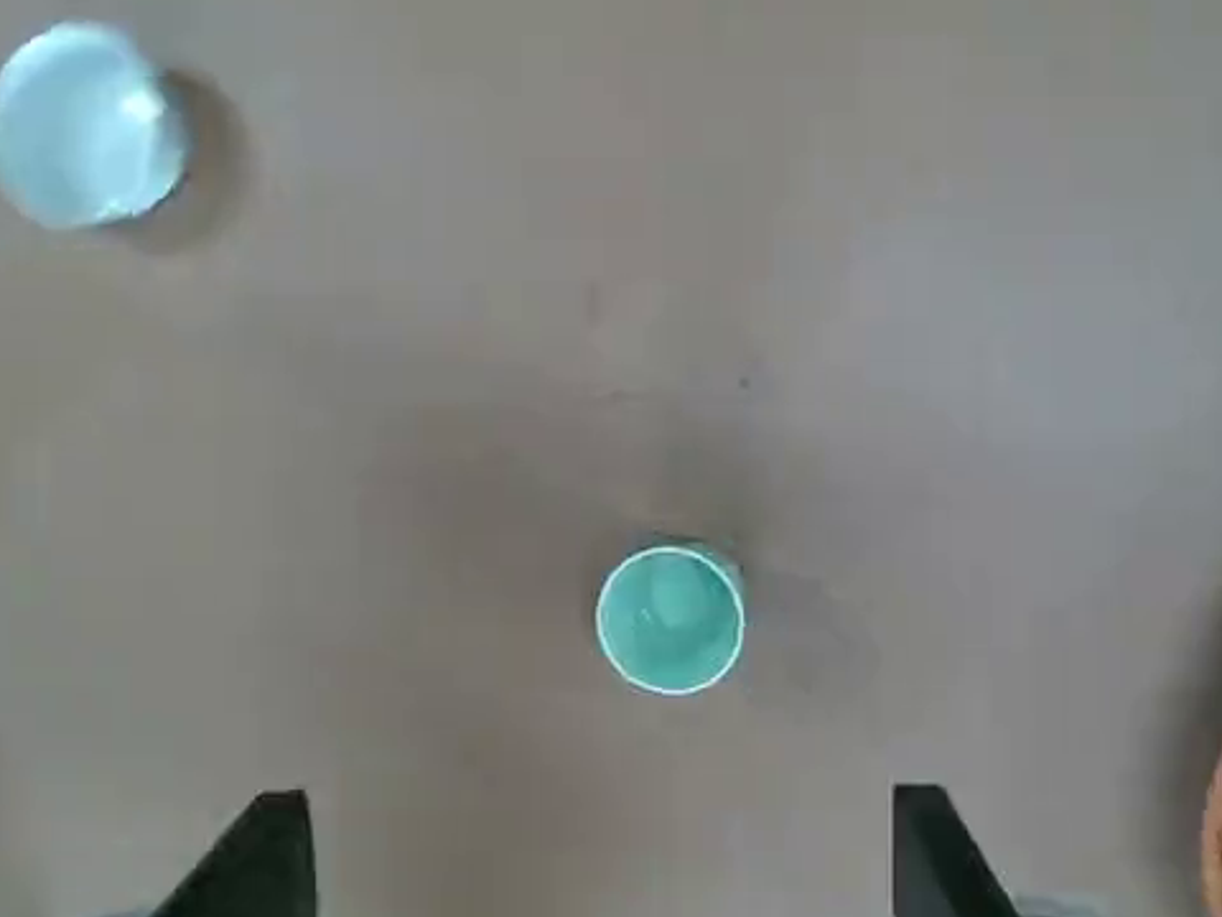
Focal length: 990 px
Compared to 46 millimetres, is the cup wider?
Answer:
yes
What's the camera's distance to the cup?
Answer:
Close to 573 millimetres.
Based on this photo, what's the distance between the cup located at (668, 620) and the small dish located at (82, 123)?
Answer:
About 484 millimetres, straight-line.
